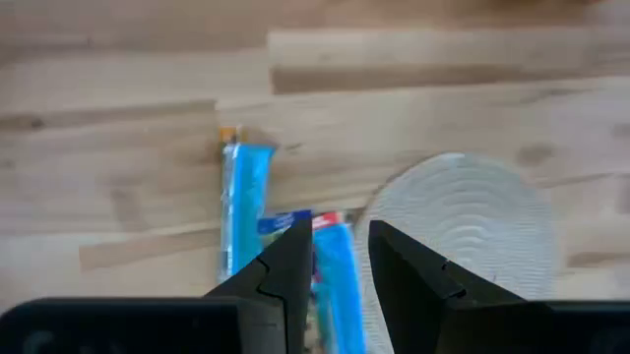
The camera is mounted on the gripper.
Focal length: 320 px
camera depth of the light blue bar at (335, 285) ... 23 centimeters
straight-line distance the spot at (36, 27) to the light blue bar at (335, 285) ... 25 centimeters
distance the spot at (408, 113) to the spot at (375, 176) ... 6 centimeters
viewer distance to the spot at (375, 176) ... 26 centimeters
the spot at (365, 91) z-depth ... 25 centimeters
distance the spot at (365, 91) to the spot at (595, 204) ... 28 centimeters
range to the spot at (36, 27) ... 19 centimeters
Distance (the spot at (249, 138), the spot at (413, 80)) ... 14 centimeters
